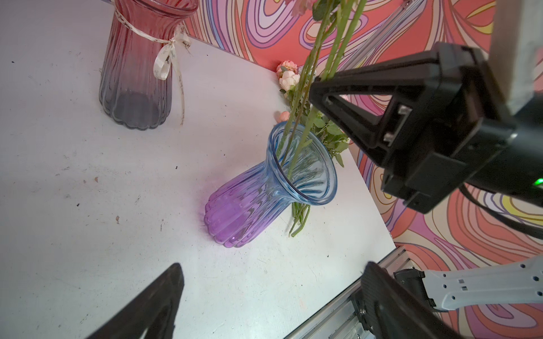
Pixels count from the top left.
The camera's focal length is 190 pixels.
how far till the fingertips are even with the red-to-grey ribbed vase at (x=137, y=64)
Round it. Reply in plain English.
It's 22 centimeters.
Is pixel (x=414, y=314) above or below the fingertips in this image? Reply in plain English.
In the image, pixel (x=414, y=314) is below the fingertips.
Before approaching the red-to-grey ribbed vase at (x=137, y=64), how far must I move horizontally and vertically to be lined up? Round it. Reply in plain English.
It needs 18 centimeters left and 9 centimeters up.
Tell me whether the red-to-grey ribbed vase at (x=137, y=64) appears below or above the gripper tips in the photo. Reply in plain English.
In the photo, the red-to-grey ribbed vase at (x=137, y=64) is above the gripper tips.
